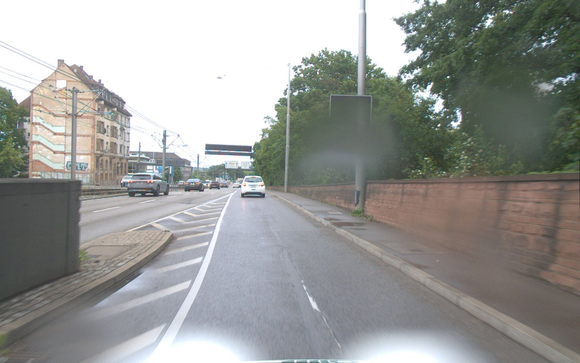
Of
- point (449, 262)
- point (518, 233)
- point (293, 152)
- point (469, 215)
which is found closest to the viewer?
point (518, 233)

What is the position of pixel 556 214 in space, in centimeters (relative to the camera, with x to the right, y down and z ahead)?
(358, 47, 668)

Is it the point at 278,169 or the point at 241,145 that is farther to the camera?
the point at 241,145

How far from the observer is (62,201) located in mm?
6494

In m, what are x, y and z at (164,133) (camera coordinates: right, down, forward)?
(-18.56, -6.12, 69.36)

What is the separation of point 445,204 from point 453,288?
4459mm

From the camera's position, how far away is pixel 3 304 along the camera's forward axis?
205 inches

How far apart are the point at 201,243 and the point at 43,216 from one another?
5136 mm

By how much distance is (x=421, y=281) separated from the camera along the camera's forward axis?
23.6 feet

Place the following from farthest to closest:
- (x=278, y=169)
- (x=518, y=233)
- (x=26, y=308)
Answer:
(x=278, y=169), (x=518, y=233), (x=26, y=308)

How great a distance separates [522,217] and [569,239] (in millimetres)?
1174

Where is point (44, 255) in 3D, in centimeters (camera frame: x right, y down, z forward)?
(-312, 91, 608)

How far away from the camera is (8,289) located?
5228 mm

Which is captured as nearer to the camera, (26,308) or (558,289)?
(26,308)

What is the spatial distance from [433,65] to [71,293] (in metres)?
17.8

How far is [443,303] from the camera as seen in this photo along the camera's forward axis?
608cm

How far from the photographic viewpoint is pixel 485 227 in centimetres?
865

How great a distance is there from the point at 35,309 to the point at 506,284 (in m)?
5.70

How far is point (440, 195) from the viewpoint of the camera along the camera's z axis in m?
10.8

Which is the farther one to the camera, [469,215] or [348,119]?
[348,119]

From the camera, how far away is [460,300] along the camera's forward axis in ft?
19.7

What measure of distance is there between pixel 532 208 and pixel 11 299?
6944 mm

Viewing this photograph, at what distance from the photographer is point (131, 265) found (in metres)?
7.77
